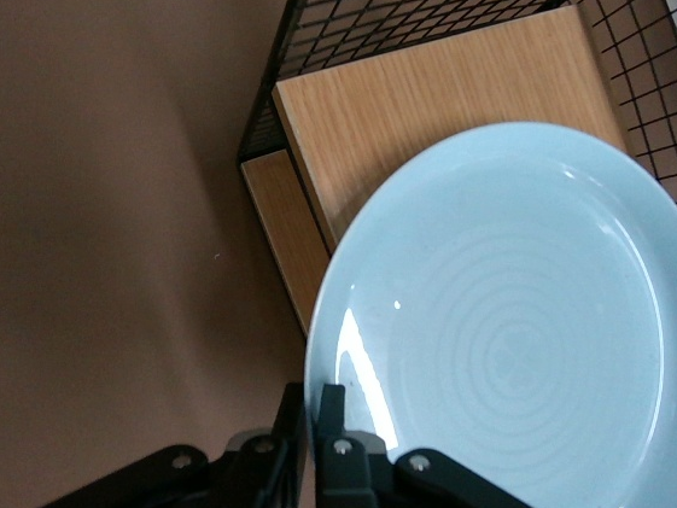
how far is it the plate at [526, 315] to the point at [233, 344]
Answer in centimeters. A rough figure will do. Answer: 20 cm
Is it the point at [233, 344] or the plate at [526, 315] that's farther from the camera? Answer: The point at [233, 344]
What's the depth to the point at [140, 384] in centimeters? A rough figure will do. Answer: 30 cm
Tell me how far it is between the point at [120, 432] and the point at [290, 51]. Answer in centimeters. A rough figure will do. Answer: 25 cm
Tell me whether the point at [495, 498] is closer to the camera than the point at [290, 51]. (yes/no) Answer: Yes
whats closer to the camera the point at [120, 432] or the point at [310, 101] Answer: The point at [310, 101]
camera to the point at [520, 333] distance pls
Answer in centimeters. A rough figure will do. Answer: 17 cm
